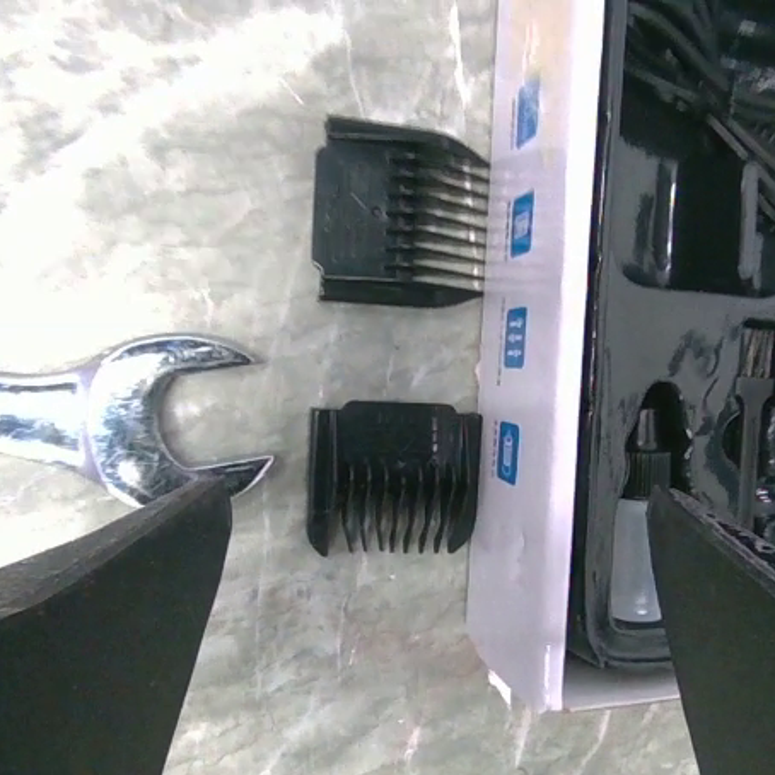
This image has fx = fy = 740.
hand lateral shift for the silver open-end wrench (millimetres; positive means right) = -94
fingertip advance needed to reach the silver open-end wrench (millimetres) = 34
